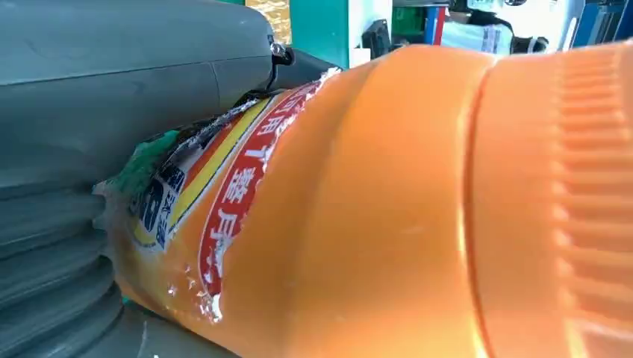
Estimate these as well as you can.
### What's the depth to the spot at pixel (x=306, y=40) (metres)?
0.644 m.

